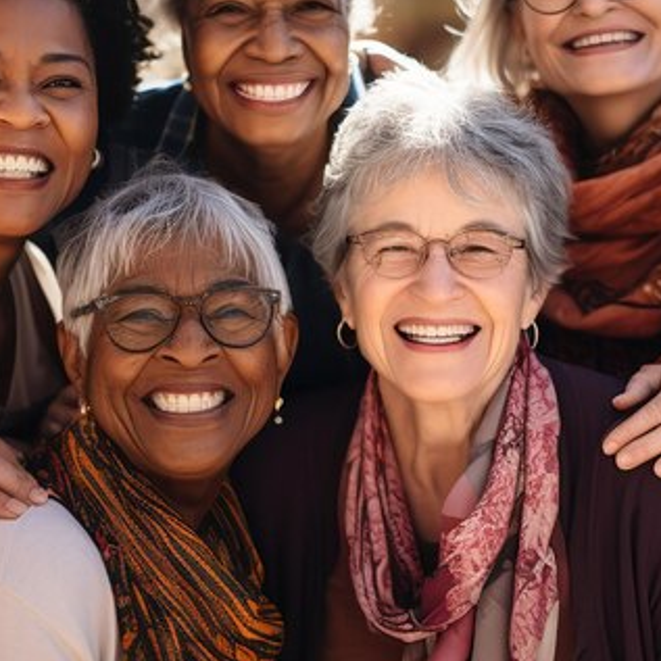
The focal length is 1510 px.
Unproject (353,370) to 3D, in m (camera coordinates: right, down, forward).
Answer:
(0.06, 0.10, 3.94)

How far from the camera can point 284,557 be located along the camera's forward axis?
3261 mm

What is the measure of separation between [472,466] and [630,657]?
51 centimetres

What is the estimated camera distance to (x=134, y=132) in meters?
4.32

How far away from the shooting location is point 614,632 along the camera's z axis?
2.98 metres

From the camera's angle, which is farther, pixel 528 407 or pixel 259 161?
pixel 259 161

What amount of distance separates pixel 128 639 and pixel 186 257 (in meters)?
0.76

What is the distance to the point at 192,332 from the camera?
2991mm

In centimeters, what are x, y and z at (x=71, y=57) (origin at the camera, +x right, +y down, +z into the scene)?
(-57, -60, 336)

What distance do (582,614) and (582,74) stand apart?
1.60 meters

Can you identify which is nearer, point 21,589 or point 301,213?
point 21,589

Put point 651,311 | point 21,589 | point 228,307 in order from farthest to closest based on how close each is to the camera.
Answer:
point 651,311, point 228,307, point 21,589

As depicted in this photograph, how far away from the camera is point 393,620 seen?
119 inches

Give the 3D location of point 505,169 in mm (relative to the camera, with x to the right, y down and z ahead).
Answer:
(359, -329, 3081)

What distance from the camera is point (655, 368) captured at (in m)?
3.24

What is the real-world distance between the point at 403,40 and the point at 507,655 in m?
16.8

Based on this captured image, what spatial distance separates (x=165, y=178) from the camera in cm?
313

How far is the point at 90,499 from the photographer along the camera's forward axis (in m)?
2.84

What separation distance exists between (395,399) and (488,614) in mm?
519

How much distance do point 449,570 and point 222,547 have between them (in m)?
0.49

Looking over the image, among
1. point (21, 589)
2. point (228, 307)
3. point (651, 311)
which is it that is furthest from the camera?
point (651, 311)

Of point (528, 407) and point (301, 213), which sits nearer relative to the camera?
point (528, 407)

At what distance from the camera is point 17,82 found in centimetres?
329
